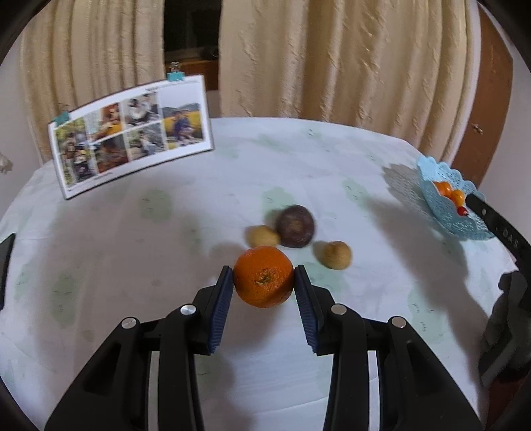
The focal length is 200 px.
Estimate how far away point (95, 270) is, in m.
0.156
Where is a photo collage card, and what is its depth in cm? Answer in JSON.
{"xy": [139, 127], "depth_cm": 26.4}
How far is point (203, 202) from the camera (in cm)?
24.2
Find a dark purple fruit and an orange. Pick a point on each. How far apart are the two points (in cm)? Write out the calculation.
Dark purple fruit: at (295, 226), depth ≈ 19.3 cm
Orange: at (264, 280), depth ≈ 10.9 cm
Gap across the image ≈ 4.0 cm
Depth gap = 19.3 - 10.9 = 8.4 cm
Straight-line distance = sqrt(gap across the image^2 + depth gap^2) = sqrt(4.0^2 + 8.4^2) = 9.3 cm
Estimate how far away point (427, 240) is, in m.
0.215
